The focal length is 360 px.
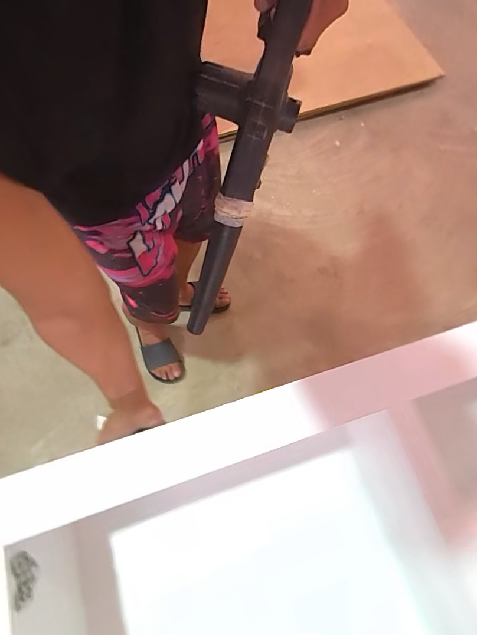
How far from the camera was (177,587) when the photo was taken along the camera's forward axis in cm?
64.8

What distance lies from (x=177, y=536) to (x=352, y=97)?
5.897 feet

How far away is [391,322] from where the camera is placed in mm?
1337

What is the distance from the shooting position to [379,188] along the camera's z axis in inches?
58.99

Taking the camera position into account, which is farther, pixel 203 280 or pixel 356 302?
pixel 356 302

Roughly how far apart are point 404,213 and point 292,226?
46.6 centimetres

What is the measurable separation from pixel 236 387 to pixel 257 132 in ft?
2.92

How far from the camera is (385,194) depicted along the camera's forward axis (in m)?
1.49

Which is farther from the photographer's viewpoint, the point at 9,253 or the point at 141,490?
the point at 141,490

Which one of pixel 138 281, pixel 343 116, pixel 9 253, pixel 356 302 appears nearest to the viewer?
pixel 9 253

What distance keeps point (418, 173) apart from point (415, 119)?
0.26 metres

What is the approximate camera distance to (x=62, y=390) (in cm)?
116.8

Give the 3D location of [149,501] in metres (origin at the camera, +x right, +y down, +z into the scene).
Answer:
(-0.164, 0.338, 0.689)

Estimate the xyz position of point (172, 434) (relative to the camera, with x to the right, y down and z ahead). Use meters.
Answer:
(-0.103, 0.180, 0.575)

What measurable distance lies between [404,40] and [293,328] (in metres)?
1.48

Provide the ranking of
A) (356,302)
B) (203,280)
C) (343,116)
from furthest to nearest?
(343,116) > (356,302) > (203,280)

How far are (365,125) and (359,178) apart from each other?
0.846 feet

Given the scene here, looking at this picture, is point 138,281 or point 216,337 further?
point 216,337

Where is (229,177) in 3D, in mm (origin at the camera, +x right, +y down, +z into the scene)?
(-11, -175, 446)

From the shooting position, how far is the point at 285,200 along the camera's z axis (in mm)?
1424

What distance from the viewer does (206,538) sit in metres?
0.70

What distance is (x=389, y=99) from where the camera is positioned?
158.7 cm

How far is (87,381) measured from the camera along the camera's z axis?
3.864 ft
